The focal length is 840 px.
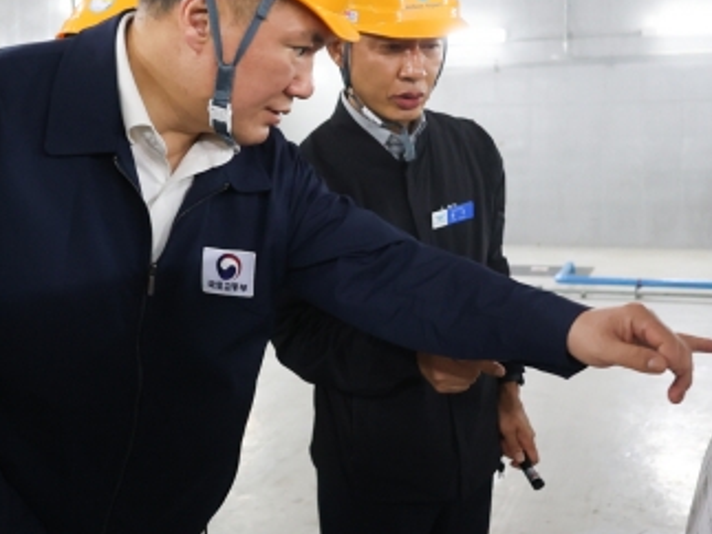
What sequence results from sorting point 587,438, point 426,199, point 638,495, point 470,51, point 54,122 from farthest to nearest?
point 470,51 → point 587,438 → point 638,495 → point 426,199 → point 54,122

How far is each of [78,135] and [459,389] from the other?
2.30 ft

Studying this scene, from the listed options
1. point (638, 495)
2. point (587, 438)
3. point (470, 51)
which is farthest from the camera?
point (470, 51)

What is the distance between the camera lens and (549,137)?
10.6 meters

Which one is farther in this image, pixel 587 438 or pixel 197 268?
pixel 587 438

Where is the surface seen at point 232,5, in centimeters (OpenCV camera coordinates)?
(-17, -36, 116)

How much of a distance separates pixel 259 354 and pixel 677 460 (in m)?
2.93

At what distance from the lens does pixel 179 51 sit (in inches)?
45.5

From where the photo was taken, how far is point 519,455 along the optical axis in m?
1.82

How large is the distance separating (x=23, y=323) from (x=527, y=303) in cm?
70

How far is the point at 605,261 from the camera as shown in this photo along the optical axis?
29.9 ft

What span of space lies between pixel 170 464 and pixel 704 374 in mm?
4416

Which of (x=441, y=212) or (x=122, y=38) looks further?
(x=441, y=212)

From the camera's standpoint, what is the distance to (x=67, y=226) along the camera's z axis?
1.11 metres

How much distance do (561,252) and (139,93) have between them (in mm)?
9350

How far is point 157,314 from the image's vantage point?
3.90ft

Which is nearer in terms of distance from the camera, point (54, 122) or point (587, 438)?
point (54, 122)

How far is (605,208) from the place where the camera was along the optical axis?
1038cm

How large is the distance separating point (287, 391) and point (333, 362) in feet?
11.3

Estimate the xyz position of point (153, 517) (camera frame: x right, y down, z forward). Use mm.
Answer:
(-292, 363, 1251)

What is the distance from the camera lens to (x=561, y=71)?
410 inches

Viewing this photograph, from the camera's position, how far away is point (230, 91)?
1.15 m

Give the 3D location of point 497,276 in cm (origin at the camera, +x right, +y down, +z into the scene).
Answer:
(22, 1, 129)
